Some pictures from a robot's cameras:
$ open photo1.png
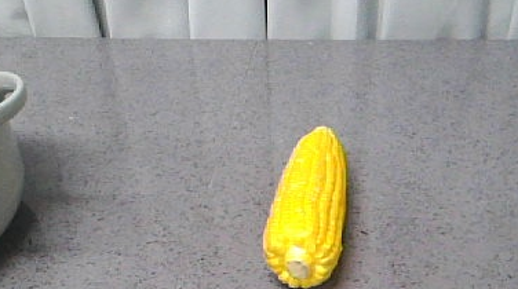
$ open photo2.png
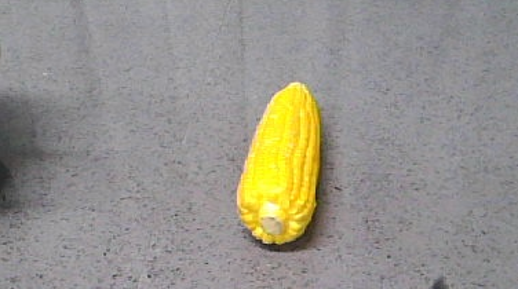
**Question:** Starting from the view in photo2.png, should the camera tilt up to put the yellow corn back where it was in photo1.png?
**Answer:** yes

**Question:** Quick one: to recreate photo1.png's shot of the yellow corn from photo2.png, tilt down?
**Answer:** no

